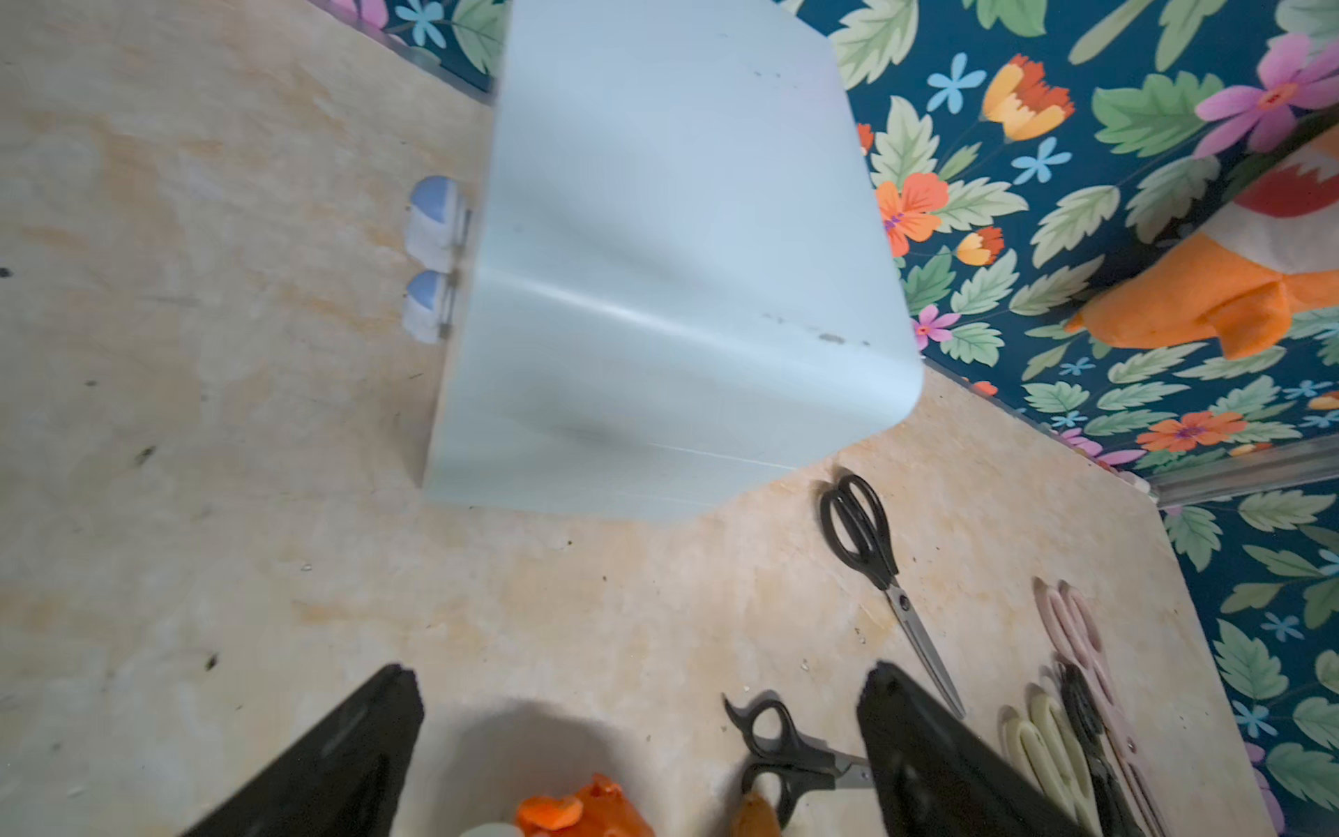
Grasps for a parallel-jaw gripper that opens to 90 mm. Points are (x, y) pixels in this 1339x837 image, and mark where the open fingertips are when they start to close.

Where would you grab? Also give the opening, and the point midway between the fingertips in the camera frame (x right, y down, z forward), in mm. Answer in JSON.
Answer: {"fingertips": [[811, 497], [900, 561]], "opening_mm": 89, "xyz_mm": [152, 74, 339]}

